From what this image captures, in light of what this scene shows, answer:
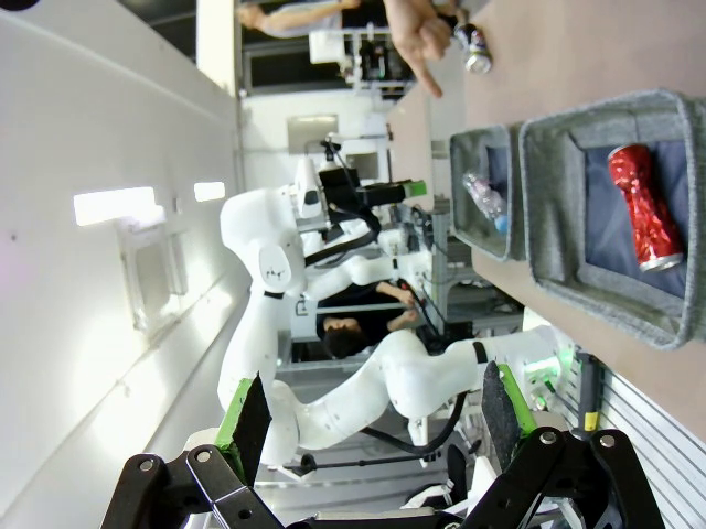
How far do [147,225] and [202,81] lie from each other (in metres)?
2.387

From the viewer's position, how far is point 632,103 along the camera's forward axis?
0.273 meters

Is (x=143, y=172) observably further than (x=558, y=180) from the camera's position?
Yes

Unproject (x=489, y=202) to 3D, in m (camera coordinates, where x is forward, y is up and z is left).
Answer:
(0.723, 0.136, -0.263)

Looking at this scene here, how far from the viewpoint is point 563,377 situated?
77.0 centimetres

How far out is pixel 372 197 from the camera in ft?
2.049

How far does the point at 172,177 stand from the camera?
3.501 meters

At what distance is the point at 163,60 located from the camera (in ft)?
10.281

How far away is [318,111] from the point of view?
619.6 centimetres

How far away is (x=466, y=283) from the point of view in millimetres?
2091

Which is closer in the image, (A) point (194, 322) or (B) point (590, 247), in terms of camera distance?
(B) point (590, 247)

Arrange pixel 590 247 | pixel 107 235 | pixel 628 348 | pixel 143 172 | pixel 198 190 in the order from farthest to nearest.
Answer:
pixel 198 190 → pixel 143 172 → pixel 107 235 → pixel 590 247 → pixel 628 348

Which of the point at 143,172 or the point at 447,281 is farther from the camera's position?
the point at 143,172

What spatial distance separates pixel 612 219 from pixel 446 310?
5.065ft

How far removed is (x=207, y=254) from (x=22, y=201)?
2.890 metres

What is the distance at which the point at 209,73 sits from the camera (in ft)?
18.167

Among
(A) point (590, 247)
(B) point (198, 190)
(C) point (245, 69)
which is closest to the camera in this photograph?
(A) point (590, 247)

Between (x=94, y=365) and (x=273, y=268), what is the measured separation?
2.032 m

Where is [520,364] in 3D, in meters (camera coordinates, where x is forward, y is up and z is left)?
(0.810, -0.196, -0.371)

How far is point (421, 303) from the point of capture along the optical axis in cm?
206.0

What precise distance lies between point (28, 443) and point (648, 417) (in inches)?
87.01

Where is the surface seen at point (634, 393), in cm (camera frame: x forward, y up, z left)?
(54.4, -20.5, -48.7)

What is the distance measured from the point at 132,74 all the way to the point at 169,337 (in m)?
2.187
